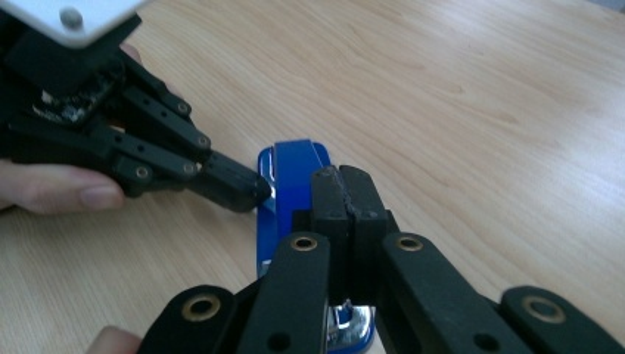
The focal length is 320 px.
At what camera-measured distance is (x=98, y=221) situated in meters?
0.203

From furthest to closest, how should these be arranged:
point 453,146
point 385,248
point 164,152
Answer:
point 453,146, point 164,152, point 385,248

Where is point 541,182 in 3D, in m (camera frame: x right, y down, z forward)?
(0.160, 0.004, 0.221)

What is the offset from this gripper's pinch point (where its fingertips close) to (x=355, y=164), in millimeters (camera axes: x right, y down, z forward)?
(23, -15, 117)

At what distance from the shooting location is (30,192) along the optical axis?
0.437 ft

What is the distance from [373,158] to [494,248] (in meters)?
0.096

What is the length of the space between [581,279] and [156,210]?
0.849 ft

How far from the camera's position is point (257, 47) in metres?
0.311

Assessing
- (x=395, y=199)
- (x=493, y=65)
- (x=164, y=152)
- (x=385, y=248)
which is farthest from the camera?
(x=493, y=65)

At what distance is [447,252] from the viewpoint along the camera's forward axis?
0.626 ft

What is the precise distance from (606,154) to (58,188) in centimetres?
34.3

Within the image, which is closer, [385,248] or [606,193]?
[385,248]

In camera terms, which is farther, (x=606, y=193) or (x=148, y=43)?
(x=148, y=43)

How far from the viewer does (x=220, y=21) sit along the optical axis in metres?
0.340

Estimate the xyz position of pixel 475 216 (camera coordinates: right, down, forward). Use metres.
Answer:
(0.105, 0.025, 0.205)

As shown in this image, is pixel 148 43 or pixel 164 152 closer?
pixel 164 152

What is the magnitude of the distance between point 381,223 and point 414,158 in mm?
169

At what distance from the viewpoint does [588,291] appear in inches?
7.02

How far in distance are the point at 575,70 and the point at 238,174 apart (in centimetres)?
32.3

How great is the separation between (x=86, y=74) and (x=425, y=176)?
0.651 feet

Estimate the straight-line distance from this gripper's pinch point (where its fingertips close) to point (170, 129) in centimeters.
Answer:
10.3

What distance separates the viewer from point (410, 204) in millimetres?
211

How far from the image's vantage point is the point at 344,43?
1.037 feet

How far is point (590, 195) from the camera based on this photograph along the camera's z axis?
0.215 m

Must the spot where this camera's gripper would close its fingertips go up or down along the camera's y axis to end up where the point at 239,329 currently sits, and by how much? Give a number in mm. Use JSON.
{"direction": "down", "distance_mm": 21}

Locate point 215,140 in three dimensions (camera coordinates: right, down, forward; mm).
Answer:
(-72, -27, 241)

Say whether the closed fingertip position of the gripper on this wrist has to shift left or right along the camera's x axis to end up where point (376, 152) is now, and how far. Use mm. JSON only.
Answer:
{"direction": "right", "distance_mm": 39}
